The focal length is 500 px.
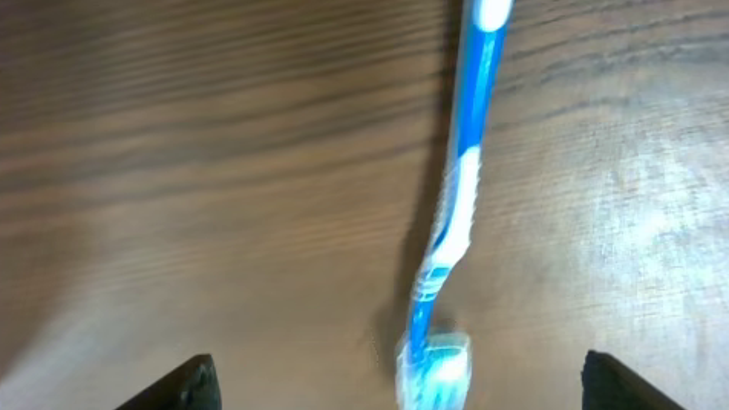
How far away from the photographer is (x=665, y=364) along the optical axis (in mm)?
181

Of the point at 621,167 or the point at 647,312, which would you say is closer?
the point at 621,167

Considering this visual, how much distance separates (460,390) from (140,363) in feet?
0.412

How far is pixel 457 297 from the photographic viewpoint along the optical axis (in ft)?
0.564

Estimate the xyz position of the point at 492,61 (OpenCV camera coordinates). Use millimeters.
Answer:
(34, -38, 129)

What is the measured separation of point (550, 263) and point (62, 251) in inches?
6.50

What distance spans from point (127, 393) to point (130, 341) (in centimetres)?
3.1

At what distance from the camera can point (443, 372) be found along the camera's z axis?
18.9cm

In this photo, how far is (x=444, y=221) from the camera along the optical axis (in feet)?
0.516

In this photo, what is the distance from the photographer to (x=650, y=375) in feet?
0.605

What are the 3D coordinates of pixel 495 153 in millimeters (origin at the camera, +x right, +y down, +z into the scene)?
(39, -15, 145)

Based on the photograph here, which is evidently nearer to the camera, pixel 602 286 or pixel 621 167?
pixel 621 167

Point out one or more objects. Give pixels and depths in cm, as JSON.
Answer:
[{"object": "blue-and-white toothbrush", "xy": [458, 188], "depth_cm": 15.1}]

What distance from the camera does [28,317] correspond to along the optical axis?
190 millimetres

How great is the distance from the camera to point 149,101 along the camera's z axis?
0.145 m

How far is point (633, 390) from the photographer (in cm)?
7.4

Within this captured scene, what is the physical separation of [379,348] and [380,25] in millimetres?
115

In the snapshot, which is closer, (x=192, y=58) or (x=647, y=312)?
(x=192, y=58)
